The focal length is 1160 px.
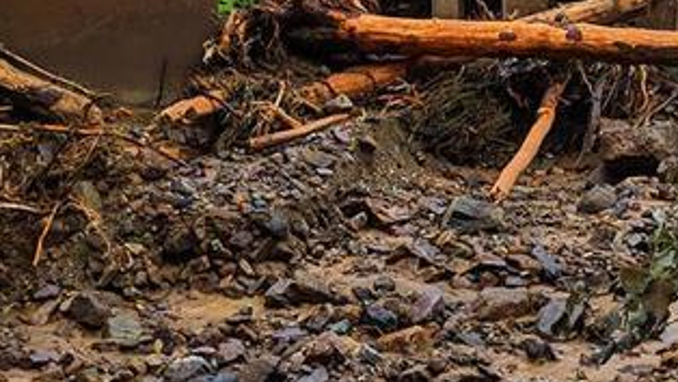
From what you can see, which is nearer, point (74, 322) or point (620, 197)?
point (74, 322)

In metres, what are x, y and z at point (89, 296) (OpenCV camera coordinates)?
(-1.47, 0.62, 7.00)

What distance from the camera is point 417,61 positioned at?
10.8m

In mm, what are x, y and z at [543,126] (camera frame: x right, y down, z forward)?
(1882, -597, 10647)

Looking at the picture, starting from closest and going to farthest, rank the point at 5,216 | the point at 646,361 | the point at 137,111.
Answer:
the point at 646,361, the point at 5,216, the point at 137,111

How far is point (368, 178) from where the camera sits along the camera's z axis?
9.59m

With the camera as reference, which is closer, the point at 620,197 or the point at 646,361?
the point at 646,361

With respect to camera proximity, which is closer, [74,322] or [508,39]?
[74,322]

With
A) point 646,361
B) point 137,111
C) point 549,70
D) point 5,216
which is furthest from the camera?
point 549,70

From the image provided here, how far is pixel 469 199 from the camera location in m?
9.12

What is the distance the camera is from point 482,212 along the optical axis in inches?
349

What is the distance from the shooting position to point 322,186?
346 inches

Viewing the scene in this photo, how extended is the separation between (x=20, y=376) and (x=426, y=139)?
5.25 m

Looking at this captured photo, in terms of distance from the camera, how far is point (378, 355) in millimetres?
6279

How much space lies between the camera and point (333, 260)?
8.00 meters

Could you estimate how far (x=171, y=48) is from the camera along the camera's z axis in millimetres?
9247

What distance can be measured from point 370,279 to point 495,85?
3970 millimetres

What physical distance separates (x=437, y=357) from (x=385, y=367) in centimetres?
36

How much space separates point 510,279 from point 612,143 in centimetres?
326

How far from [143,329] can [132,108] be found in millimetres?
2836

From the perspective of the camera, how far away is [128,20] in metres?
9.05

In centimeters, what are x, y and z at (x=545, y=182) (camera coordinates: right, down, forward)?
(185, -8, 1037)

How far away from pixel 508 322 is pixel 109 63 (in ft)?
13.1
